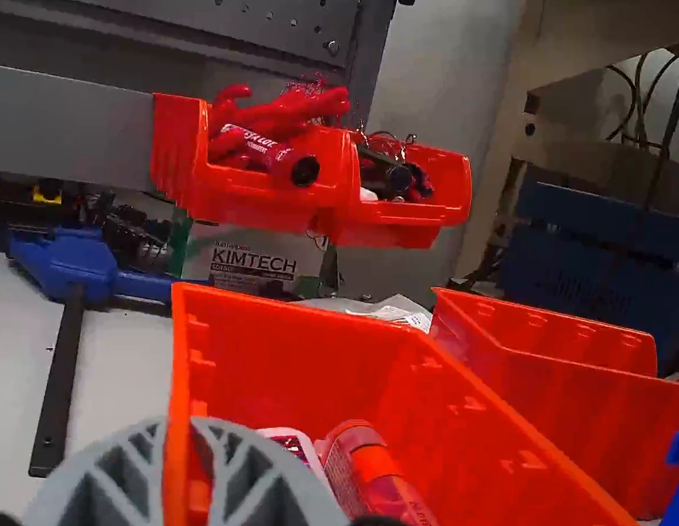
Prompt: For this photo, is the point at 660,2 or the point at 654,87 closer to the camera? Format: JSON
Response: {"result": "point at 660,2"}

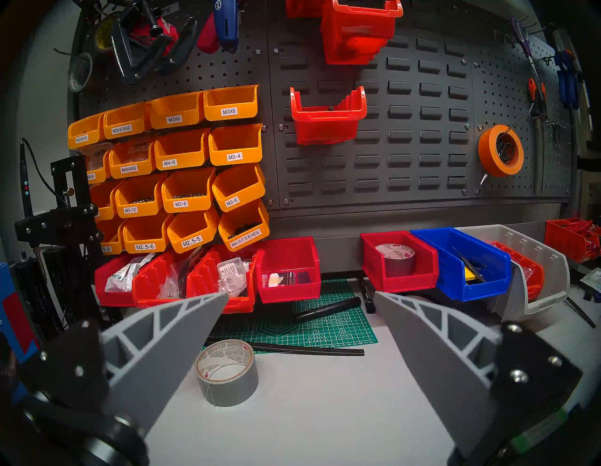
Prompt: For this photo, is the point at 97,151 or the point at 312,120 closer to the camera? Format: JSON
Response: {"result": "point at 312,120"}

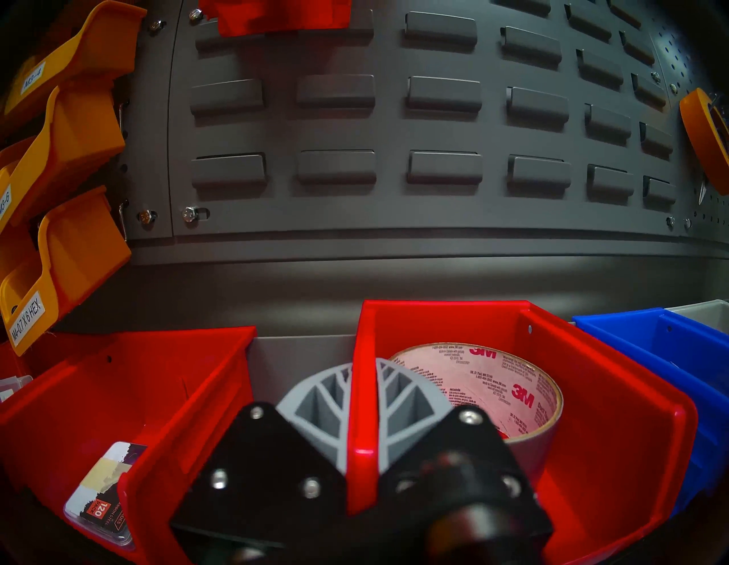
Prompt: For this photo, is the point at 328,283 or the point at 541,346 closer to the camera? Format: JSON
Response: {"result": "point at 541,346"}

